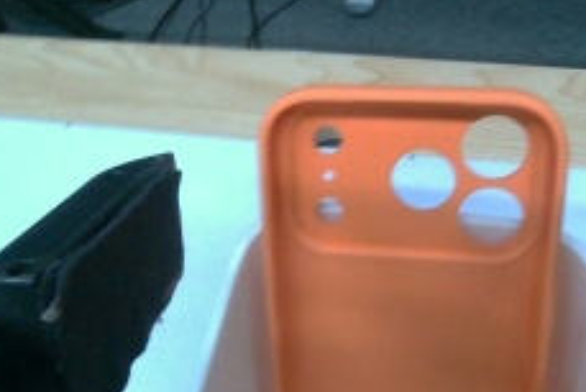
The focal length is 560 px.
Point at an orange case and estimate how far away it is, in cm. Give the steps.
Pixel: (410, 298)
Endpoints: (267, 274), (551, 274)
Apparent size = 551 − 267 = 284 px
Real size ≈ 7.5 cm
Distance = focal length × real size ÷ apparent size = 560 × 7.5 ÷ 284 = 14.8 cm
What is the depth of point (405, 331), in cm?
15.6
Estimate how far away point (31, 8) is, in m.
1.443
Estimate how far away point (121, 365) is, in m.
0.072
